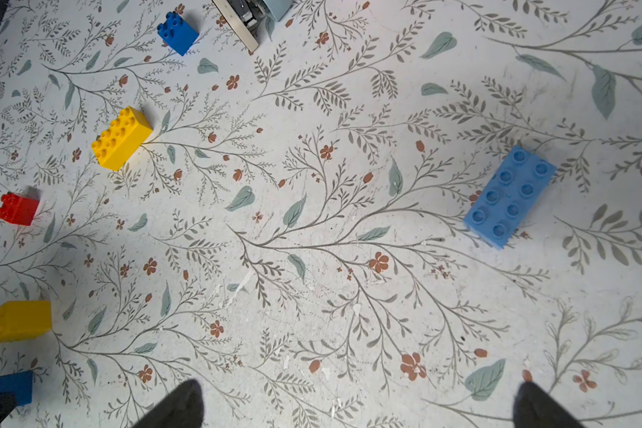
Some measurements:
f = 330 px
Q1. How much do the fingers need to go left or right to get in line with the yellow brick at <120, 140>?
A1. left: 26.9 centimeters

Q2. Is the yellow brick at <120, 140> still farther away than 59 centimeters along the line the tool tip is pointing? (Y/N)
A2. N

